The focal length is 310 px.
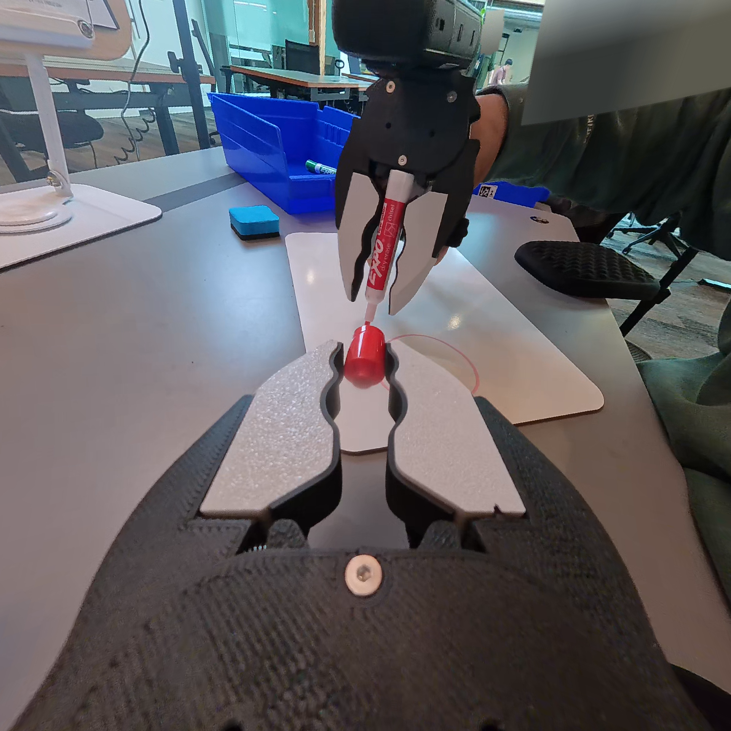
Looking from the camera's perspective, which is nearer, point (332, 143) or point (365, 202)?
point (365, 202)

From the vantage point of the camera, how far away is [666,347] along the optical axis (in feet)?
5.639

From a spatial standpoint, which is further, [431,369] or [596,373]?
[596,373]

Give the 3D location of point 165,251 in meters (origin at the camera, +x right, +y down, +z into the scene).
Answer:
(-0.214, -0.122, 0.327)

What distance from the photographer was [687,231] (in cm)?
30.4

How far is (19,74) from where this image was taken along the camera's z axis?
1.065 meters

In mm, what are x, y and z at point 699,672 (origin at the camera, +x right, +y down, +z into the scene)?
(144, 132, 132)

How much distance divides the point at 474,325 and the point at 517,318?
0.057 meters

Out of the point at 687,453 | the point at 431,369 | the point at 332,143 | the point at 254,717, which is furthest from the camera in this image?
the point at 332,143

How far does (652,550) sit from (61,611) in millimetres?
280

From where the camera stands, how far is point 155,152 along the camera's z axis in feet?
9.155

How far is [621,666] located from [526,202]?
0.840m

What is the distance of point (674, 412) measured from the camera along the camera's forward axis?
22.5cm

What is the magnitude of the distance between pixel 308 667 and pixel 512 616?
0.098ft

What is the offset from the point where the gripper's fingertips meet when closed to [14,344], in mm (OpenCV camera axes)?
(-242, -6, 67)

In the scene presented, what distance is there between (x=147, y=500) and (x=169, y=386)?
0.164m

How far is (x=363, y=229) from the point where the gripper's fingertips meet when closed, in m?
0.128

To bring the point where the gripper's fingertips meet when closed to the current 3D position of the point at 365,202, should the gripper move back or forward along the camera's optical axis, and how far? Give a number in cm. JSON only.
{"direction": "forward", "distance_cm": 8.1}

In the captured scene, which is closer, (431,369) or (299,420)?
(299,420)

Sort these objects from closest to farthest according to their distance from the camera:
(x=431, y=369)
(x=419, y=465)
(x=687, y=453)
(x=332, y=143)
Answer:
1. (x=419, y=465)
2. (x=431, y=369)
3. (x=687, y=453)
4. (x=332, y=143)

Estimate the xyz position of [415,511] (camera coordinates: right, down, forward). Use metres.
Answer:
(0.012, 0.034, 0.071)

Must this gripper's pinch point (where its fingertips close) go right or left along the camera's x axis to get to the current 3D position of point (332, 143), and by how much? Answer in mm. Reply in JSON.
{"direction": "left", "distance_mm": 65}

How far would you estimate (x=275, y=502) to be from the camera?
0.212 ft

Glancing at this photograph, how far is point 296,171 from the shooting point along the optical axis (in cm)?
61.1

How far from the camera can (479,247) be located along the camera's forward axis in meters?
0.447

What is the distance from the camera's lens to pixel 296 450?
7.6 centimetres

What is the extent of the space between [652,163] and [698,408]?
20.9 centimetres
